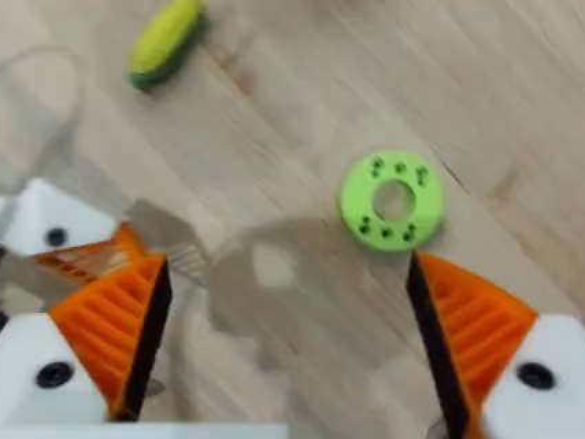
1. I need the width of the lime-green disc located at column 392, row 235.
about 88 mm
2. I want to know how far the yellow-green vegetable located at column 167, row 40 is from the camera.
about 413 mm
